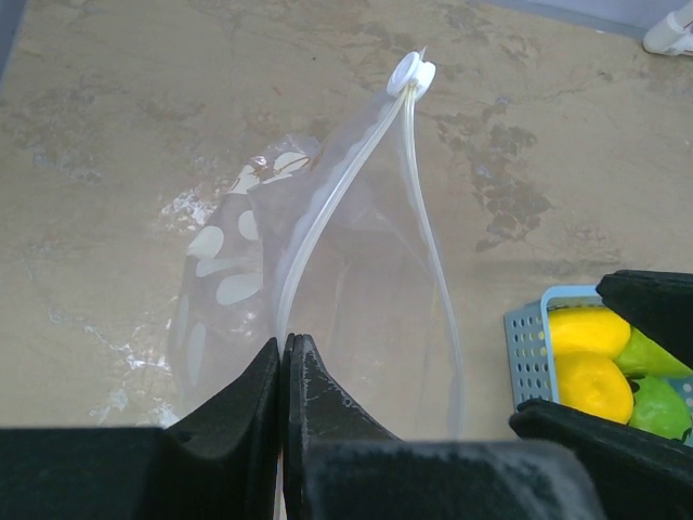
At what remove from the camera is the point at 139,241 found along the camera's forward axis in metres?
0.454

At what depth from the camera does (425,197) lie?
0.533m

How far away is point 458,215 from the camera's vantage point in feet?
1.763

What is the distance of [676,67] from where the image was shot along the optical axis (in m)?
0.662

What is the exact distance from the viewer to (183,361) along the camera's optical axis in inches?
17.25

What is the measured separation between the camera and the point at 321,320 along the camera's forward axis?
471mm

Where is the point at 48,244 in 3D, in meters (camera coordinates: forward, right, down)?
(0.434, -0.292, -0.015)

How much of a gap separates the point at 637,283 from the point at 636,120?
57.9 cm

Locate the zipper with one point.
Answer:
(334, 199)

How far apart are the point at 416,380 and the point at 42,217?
0.411 metres

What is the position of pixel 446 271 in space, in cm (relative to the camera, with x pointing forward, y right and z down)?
(51.8, 10.9, 1.3)

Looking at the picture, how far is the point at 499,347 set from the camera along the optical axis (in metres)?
0.511

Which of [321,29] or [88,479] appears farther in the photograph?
[321,29]

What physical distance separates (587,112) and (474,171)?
0.188 m

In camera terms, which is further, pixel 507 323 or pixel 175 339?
pixel 507 323

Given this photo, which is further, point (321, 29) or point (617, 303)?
point (321, 29)

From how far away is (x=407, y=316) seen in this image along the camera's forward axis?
49.8 centimetres
